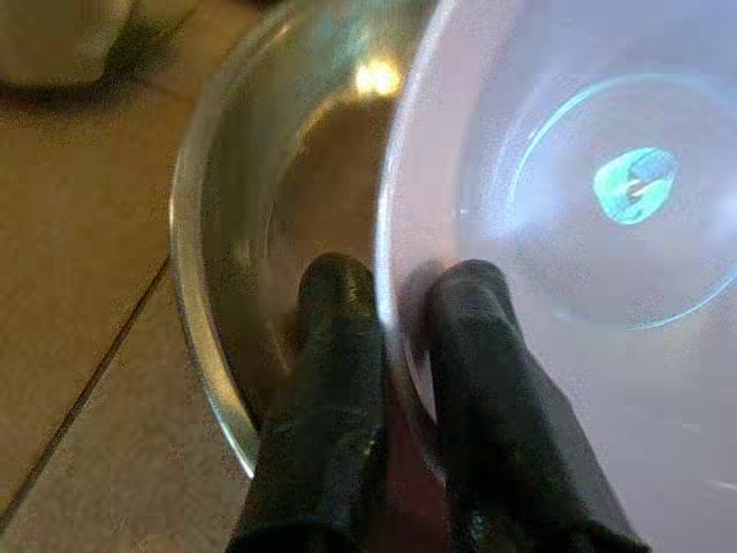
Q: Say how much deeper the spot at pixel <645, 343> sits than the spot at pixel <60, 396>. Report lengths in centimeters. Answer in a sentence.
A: The gap is 2.2 cm.
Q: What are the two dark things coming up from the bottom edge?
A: The gripper's fingers
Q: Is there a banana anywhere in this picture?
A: No, there isn't.
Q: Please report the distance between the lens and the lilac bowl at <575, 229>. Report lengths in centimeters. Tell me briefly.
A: Close to 11.6 cm.
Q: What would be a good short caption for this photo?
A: Gripper reaching for shiny round bowls
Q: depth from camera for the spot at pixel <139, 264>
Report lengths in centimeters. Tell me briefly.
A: 12.5 cm, roughly.
